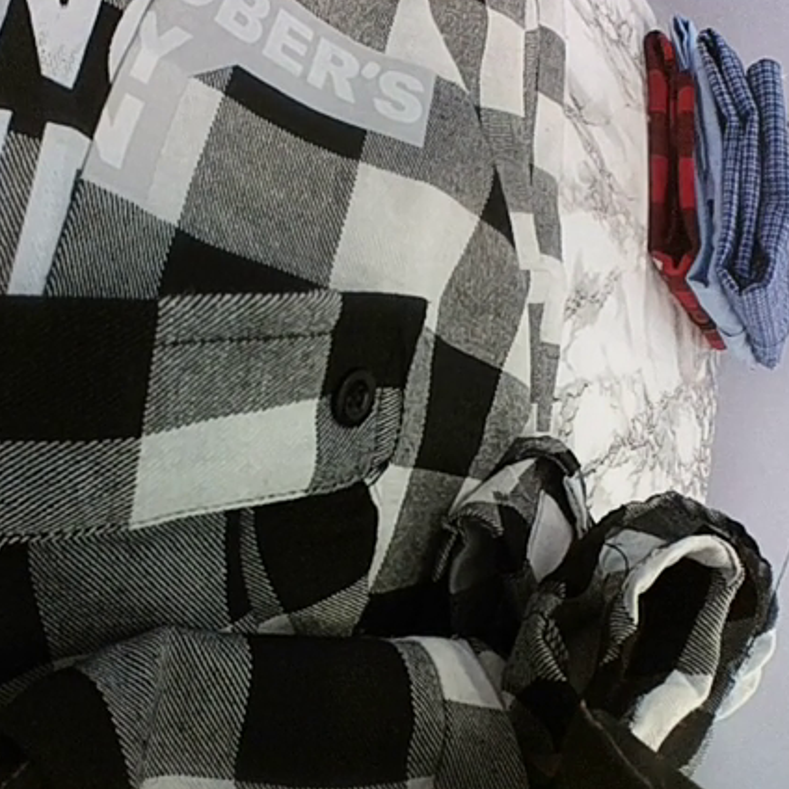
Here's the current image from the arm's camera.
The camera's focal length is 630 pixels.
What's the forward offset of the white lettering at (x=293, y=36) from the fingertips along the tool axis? 10 centimetres
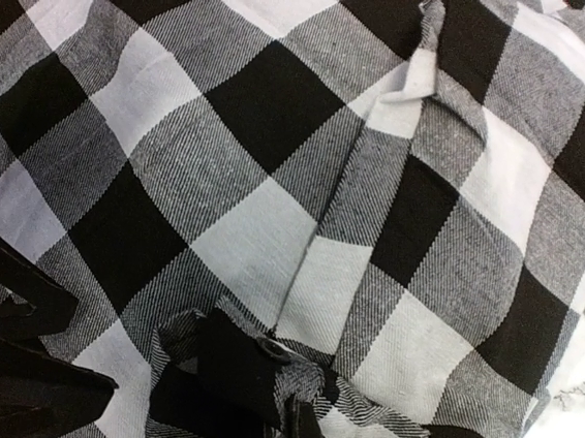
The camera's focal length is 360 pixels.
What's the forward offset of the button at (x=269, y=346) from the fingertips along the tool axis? 2 centimetres
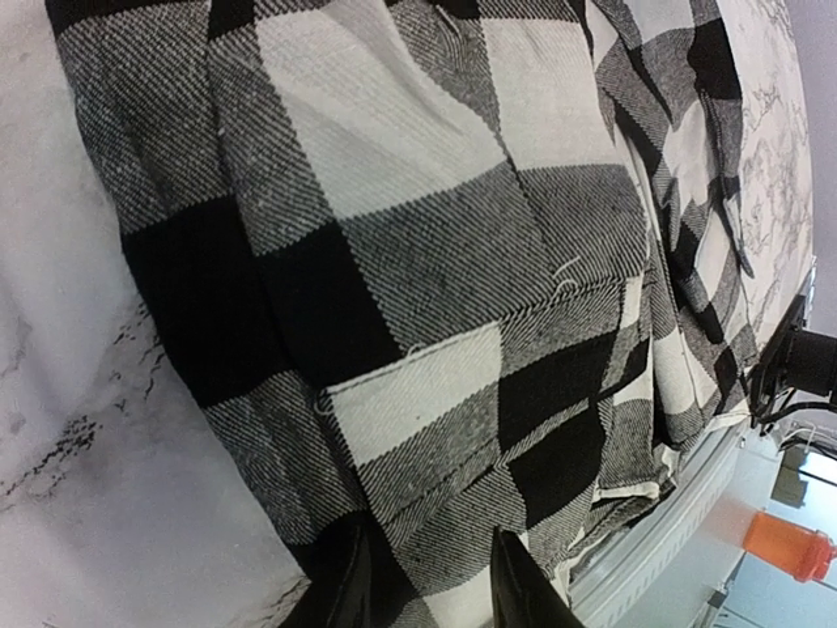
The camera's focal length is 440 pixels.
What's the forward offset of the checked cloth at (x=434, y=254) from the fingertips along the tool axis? 2 centimetres
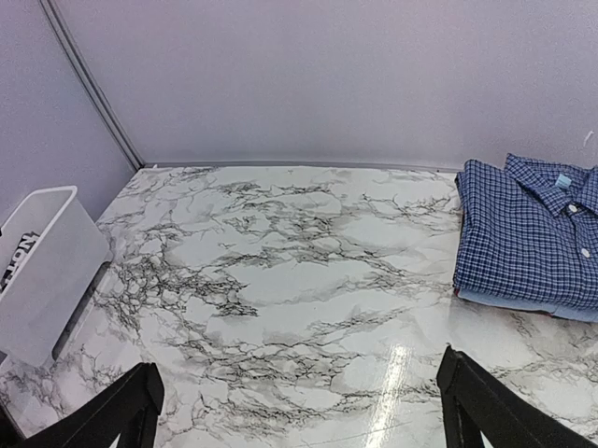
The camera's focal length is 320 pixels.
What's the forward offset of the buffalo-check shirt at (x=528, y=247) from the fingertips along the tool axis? 18 centimetres
